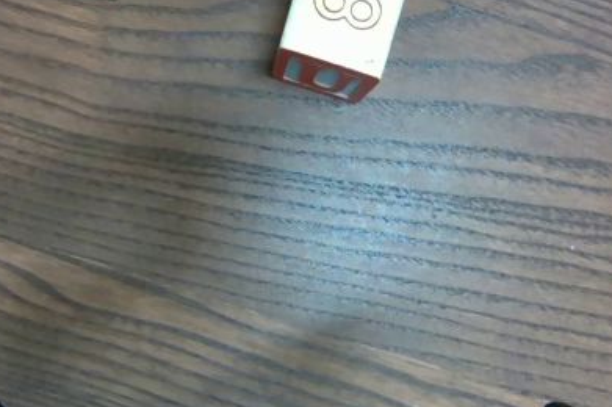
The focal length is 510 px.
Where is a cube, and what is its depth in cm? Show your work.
Position in the image: (346, 5)
Opposite edges: (291, 11), (392, 42)
Size in pixels = sqrt((392 - 291)^2 + (42 - 11)^2) = 106 px
Physical size ≈ 2.9 cm
Distance from the camera = focal length * physical size / size in pixels = 510 * 2.9 / 106 = 14.0 cm
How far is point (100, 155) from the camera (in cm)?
16.8
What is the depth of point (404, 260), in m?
0.174
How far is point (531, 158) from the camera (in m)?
0.175
